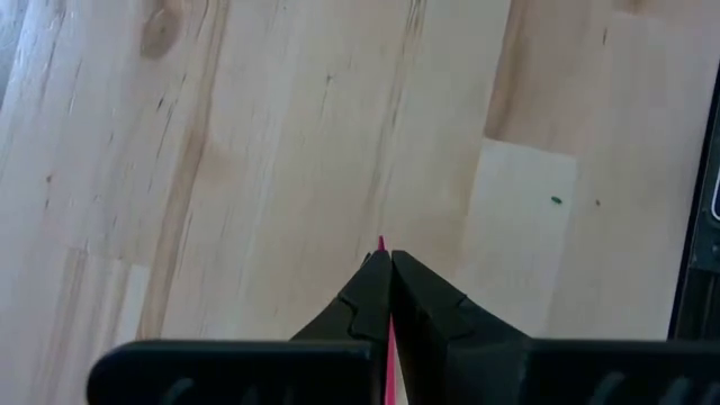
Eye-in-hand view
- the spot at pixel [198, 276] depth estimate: 16.3 centimeters
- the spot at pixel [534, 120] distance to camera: 16.1 centimeters
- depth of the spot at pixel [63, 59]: 16.9 centimeters
